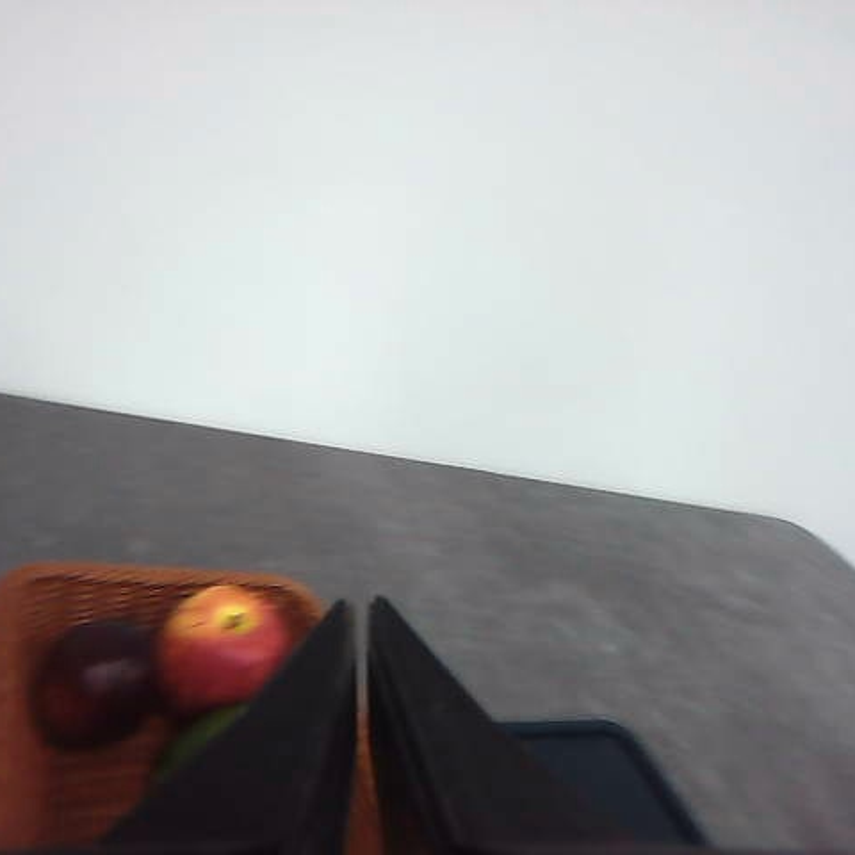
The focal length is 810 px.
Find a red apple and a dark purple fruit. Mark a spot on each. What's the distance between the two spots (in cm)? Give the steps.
Red apple: at (219, 645), depth ≈ 43.7 cm
Dark purple fruit: at (93, 690), depth ≈ 40.6 cm
Difference in the image plane ≈ 5.9 cm
Depth difference = 43.7 − 40.6 = 3.1 cm
Straight-line distance = √(difference in the image plane² + depth difference²) = √(5.9² + 3.1²) = 6.7 cm
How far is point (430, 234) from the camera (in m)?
0.765
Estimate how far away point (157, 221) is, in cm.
68.0
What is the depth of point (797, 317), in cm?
95.6
